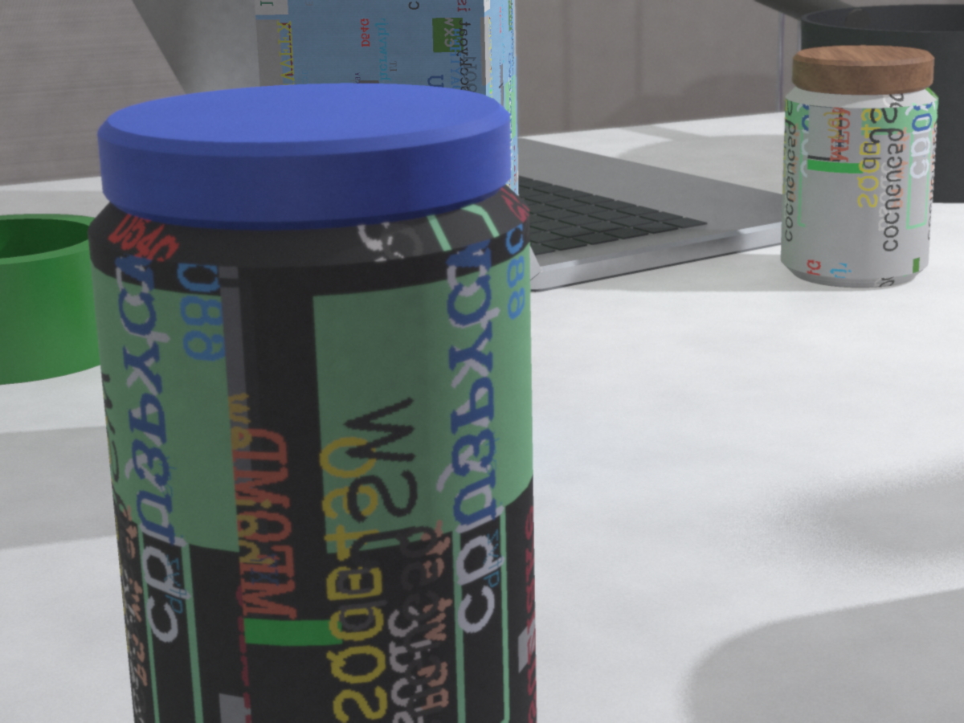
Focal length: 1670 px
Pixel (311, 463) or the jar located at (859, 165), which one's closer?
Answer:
That would be pixel (311, 463).
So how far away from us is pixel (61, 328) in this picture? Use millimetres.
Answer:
It's 655 mm away.
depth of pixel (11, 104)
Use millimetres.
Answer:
Depth: 2628 mm.
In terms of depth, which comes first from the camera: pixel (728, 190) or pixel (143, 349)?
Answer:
It's pixel (143, 349).
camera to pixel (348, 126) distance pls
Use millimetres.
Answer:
The camera is 290 mm from pixel (348, 126).
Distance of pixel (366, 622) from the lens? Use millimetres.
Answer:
Maybe 297 mm.
